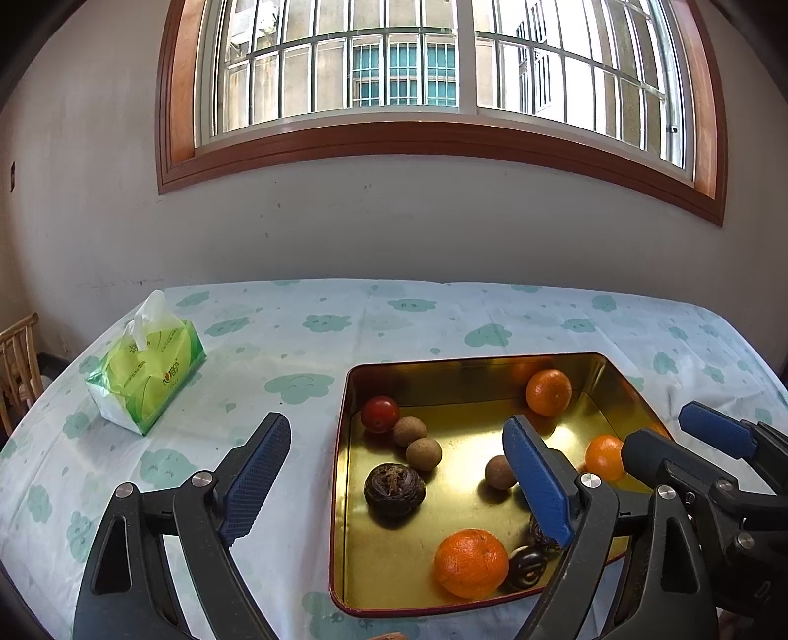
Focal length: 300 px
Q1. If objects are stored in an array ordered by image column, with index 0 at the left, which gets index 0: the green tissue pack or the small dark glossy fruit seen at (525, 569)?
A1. the green tissue pack

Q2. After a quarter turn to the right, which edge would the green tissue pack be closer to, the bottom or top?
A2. top

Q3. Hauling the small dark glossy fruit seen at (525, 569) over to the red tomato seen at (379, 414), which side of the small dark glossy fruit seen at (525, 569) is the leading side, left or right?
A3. left

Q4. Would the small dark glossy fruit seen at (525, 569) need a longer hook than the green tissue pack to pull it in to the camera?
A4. no

